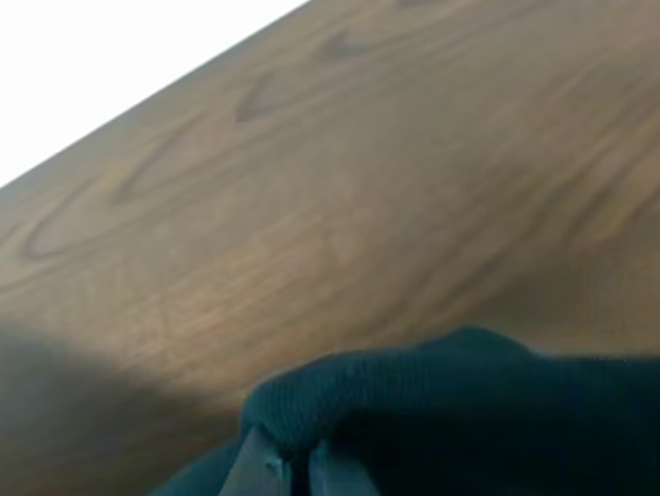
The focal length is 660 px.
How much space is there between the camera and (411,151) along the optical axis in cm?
48.6

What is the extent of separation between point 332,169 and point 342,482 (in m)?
0.440

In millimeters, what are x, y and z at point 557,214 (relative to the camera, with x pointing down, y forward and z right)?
(-21, 422, 142)

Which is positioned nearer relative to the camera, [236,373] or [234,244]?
[236,373]

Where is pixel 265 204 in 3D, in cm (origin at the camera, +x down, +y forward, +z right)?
(-3.4, 51.5, -5.2)

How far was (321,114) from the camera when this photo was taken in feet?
1.761

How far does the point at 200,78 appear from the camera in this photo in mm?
619

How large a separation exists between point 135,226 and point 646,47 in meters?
0.414

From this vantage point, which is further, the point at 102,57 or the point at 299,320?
the point at 102,57

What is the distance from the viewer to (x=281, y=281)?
0.475 m

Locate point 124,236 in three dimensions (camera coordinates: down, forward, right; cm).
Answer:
(-1.0, 55.5, -17.6)

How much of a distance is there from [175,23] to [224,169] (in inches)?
5.96

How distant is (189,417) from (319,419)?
1.266 ft

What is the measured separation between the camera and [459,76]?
50.1 centimetres

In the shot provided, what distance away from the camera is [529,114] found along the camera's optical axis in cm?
46.4

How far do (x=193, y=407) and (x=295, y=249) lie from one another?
132mm

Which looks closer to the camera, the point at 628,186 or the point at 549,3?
the point at 628,186

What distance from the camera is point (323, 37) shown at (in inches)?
22.81

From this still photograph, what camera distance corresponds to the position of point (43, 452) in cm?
48.3

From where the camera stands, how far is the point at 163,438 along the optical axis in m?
0.451

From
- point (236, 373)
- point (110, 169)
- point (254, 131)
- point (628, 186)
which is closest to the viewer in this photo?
point (628, 186)

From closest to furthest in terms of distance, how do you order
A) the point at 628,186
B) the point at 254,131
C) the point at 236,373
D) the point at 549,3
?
the point at 628,186, the point at 236,373, the point at 549,3, the point at 254,131

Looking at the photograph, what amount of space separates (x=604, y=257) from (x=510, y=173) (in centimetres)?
8.4
